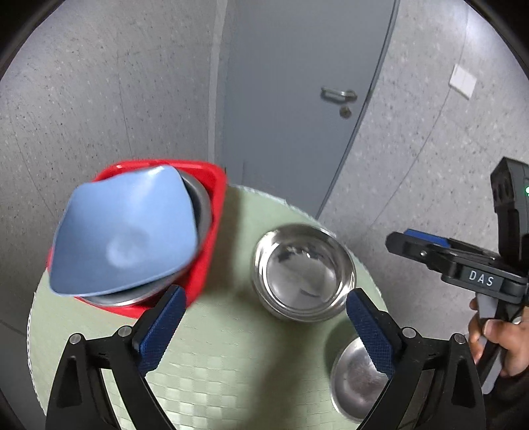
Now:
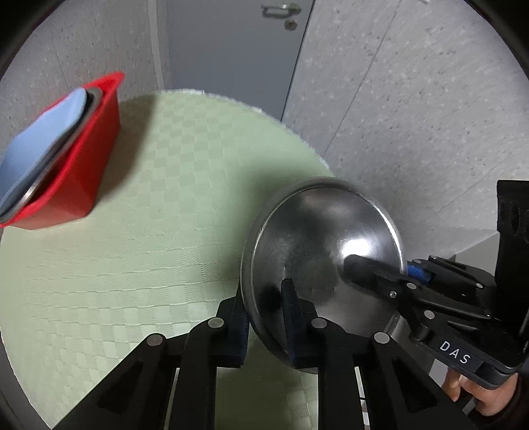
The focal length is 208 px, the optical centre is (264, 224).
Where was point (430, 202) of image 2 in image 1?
[446, 287]
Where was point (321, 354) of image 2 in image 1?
on the gripper
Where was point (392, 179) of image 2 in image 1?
[415, 267]
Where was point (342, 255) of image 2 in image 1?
hidden
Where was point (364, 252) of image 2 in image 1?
hidden
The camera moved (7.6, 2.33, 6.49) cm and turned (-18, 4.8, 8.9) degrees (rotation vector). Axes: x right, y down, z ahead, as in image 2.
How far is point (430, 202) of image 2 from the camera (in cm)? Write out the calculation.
Same point in image 1: (446, 287)
Lens distortion: too large to triangulate
Depth by eye ≈ 46.8 cm
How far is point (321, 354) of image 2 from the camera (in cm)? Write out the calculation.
Same point in image 1: it moves with the camera, so can't triangulate
Depth by eye ≈ 6.2 cm
